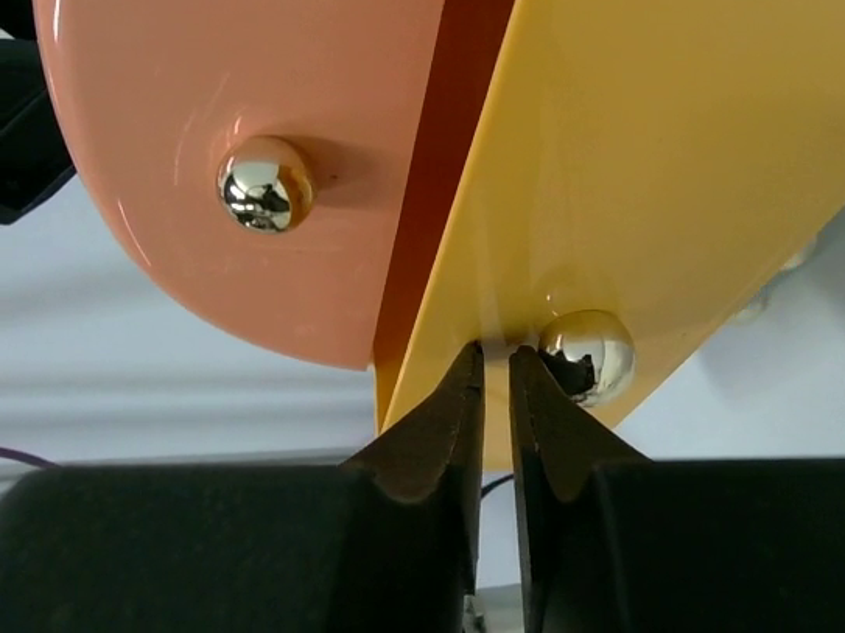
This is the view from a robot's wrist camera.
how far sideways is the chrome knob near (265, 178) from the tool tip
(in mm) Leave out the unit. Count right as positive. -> -52
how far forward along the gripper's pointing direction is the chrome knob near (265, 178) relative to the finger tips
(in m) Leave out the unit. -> 0.025
